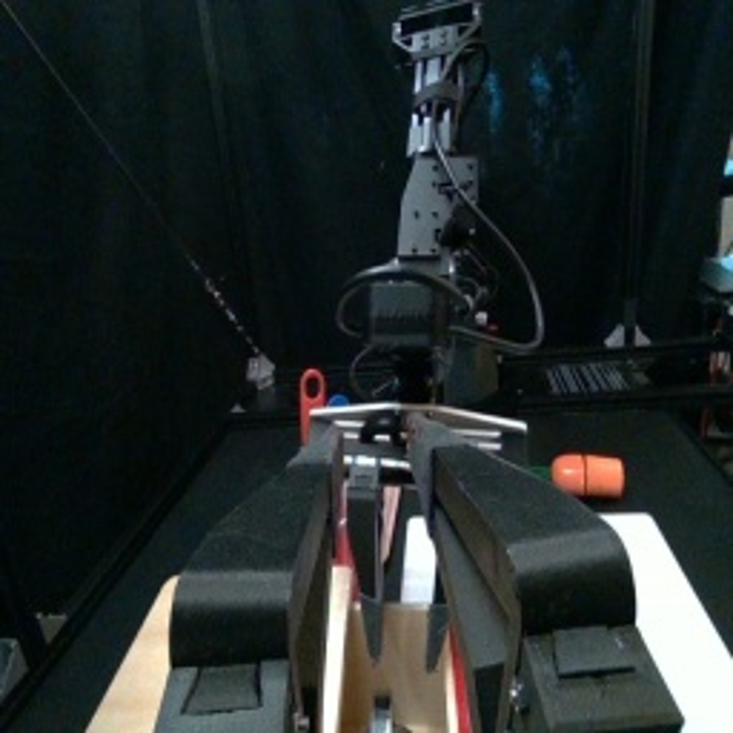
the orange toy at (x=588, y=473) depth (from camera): 0.52 meters
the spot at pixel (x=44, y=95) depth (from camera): 0.48 meters
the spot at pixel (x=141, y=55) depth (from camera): 0.65 meters
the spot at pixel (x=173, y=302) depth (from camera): 0.69 meters
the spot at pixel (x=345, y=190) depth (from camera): 0.88 meters
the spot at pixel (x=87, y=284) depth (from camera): 0.53 meters
